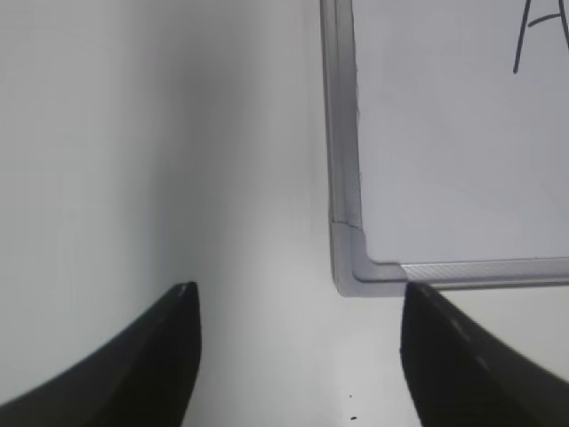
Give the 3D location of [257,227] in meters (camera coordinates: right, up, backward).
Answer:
(-0.018, -0.018, -0.283)

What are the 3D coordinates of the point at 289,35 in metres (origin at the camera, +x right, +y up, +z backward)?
(0.003, 0.106, -0.285)

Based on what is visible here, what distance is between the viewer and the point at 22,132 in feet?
0.929

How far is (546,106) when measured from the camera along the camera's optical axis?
28.3cm

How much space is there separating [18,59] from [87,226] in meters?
0.117

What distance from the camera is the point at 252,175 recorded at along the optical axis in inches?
11.17

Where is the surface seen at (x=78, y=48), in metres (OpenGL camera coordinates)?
(-0.133, 0.097, -0.284)

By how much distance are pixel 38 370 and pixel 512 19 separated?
37.7 cm

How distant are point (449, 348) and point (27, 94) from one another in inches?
11.61

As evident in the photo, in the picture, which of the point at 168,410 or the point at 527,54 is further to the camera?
the point at 527,54

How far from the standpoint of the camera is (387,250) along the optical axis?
28.0cm

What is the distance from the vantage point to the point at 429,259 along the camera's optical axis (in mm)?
280

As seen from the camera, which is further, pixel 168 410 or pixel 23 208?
pixel 23 208

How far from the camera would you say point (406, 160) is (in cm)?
28.2

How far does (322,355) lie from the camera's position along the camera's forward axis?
28.2 cm

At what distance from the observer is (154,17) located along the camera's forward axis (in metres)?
0.285

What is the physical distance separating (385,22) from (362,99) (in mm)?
51

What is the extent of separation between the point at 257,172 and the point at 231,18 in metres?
0.101

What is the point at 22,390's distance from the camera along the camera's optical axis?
0.280 meters

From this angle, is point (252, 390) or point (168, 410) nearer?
point (168, 410)

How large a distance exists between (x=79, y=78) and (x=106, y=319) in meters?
0.156
